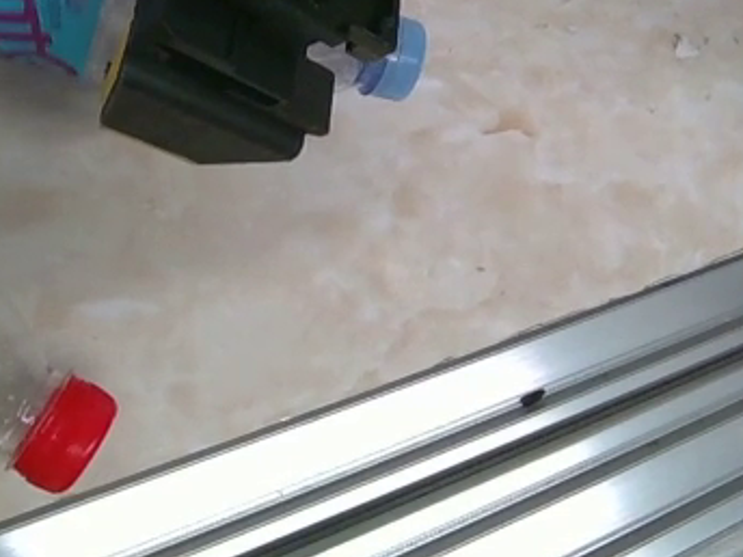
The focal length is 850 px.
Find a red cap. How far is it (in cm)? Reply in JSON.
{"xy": [65, 430], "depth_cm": 24.7}
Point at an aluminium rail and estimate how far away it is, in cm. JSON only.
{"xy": [575, 387], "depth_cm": 35.0}
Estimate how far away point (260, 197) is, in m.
0.32
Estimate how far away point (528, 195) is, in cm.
36.3
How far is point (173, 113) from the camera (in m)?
0.22
